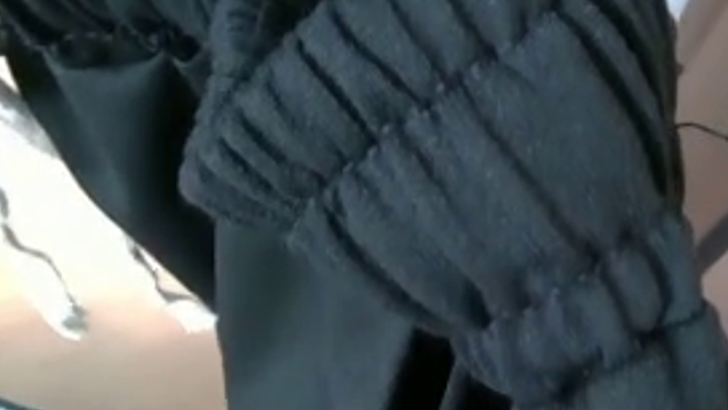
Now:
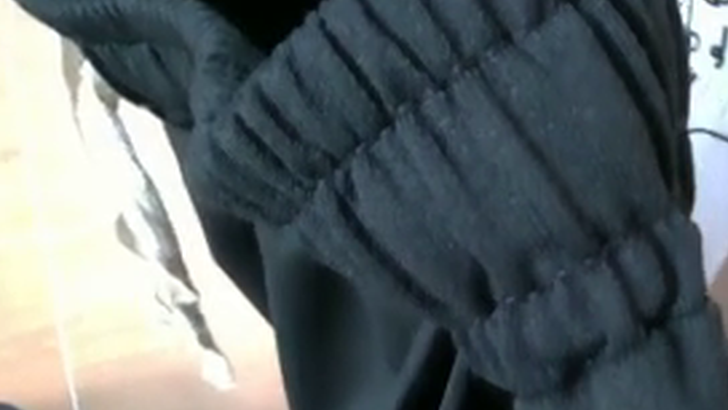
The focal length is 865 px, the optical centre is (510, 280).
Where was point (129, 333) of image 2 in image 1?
out of view
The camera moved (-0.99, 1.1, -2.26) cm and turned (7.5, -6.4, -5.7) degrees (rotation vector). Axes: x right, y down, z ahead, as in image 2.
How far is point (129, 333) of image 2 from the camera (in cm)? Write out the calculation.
Match in image 1: out of view, so can't triangulate
Depth ~ 120.7 cm
